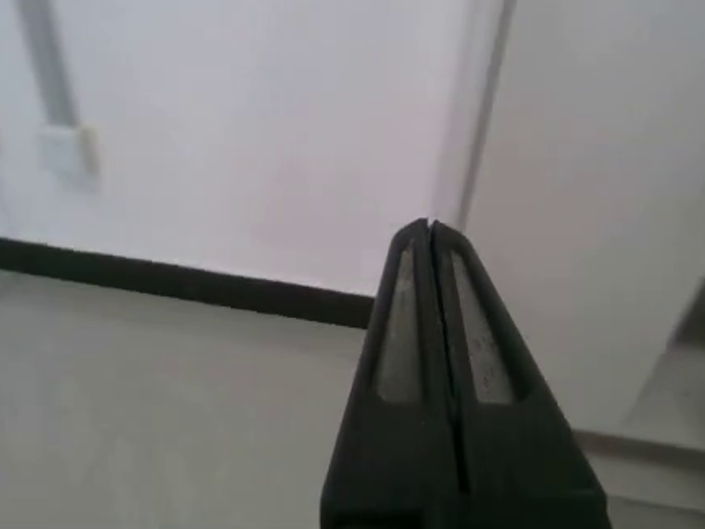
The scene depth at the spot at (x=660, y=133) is 43.5 centimetres.
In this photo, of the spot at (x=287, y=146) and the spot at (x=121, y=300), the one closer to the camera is the spot at (x=287, y=146).
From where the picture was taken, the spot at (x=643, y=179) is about 46.0 centimetres away.
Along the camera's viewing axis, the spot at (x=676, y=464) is 76.3 centimetres out.
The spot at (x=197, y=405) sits 80.4 centimetres from the camera.
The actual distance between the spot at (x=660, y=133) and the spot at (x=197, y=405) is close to 69.3 centimetres.
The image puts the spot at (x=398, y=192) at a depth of 80.1 centimetres.
